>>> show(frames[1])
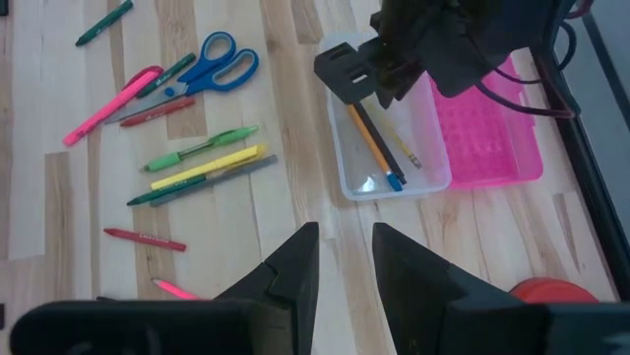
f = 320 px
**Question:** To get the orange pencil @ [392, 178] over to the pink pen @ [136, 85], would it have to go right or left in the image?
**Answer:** left

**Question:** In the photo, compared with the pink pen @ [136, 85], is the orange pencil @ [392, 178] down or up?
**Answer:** down

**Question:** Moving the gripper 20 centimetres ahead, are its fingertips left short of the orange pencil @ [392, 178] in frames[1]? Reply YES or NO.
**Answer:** YES.

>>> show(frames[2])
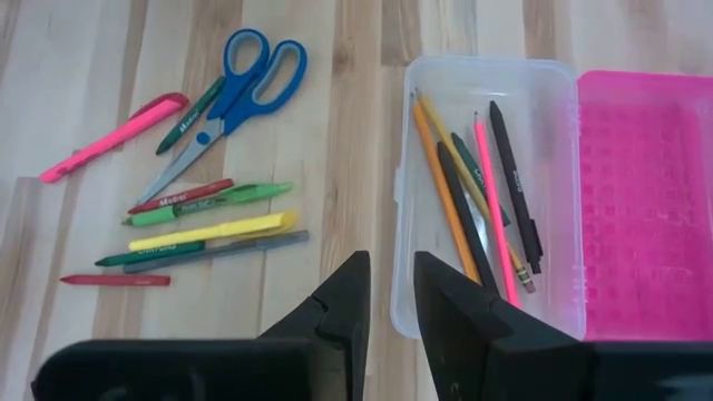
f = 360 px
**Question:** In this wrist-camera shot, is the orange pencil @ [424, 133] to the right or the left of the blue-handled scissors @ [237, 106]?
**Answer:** right

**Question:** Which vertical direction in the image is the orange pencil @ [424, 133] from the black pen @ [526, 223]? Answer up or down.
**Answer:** up

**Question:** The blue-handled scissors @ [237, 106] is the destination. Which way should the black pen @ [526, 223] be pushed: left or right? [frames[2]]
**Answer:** left

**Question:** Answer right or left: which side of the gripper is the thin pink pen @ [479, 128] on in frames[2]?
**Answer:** right

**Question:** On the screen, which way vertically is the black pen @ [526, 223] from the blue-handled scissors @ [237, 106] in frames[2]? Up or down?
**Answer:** down

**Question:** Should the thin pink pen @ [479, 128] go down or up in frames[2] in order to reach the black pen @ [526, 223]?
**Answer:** down

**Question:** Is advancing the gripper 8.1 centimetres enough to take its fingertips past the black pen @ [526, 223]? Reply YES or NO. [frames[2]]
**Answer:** NO.

